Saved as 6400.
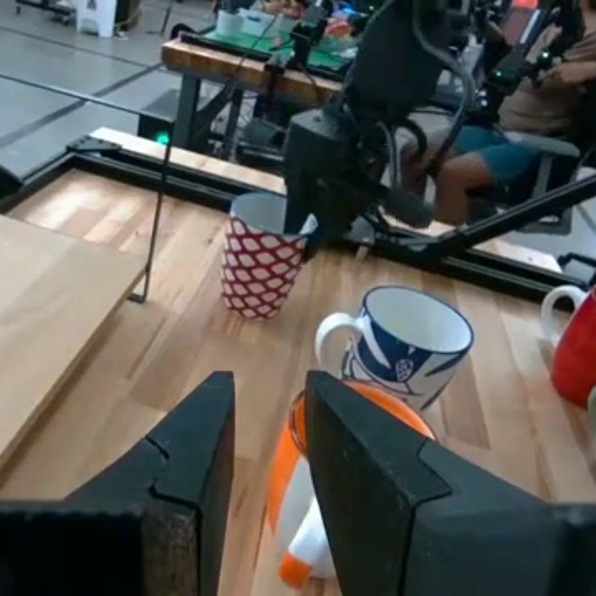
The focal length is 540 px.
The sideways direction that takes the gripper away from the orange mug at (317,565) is left.
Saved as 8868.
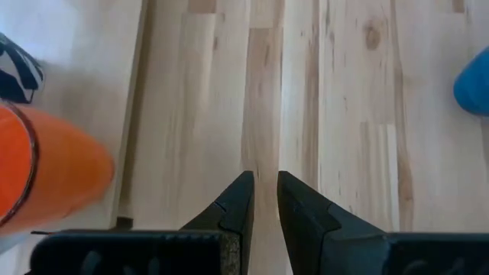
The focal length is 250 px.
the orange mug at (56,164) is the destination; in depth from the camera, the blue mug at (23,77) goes closer
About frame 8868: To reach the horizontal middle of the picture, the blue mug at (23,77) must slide right.
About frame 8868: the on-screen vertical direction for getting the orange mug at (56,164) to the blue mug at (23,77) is up
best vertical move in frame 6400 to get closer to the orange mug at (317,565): down
